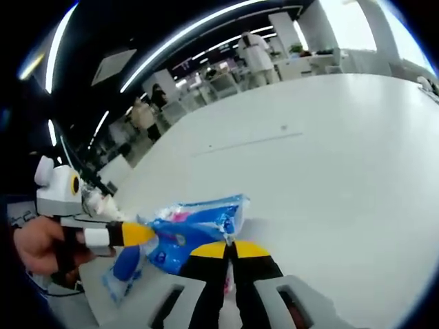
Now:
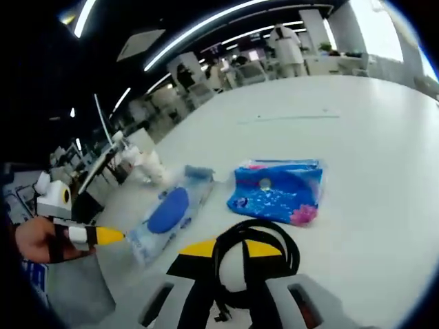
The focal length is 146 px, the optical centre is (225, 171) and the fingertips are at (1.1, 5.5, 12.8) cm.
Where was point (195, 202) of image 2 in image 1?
[141, 256]
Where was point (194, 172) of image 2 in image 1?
[142, 221]
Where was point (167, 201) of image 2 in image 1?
[124, 252]
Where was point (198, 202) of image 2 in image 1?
[143, 257]
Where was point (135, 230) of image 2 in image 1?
[105, 276]
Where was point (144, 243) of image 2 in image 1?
[112, 289]
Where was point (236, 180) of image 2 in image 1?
[157, 234]
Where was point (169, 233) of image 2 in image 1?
[127, 282]
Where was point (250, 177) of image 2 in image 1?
[167, 231]
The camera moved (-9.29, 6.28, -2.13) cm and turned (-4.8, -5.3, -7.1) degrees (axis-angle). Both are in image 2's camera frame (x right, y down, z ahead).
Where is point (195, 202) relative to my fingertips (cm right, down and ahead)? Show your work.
In image 1: (141, 256)
Lens distortion: too large to triangulate
Depth ≈ 23.9 cm
Right of the camera ≈ -5.2 cm
Down from the camera ≈ 5.3 cm
From the fingertips = (right, down, depth) - fingertips = (-5.2, 5.3, 23.9) - (1.1, 5.5, 12.8) = (-6.3, -0.2, 11.1) cm
Between the fingers? no
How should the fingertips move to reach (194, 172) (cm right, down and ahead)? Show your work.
In image 1: (142, 221)
Lens distortion: too large to triangulate
Depth ≈ 28.2 cm
Right of the camera ≈ -6.3 cm
Down from the camera ≈ 0.2 cm
From the fingertips = (right, down, depth) - fingertips = (-6.3, 0.2, 28.2) - (1.1, 5.5, 12.8) = (-7.4, -5.3, 15.4) cm
Between the fingers? no
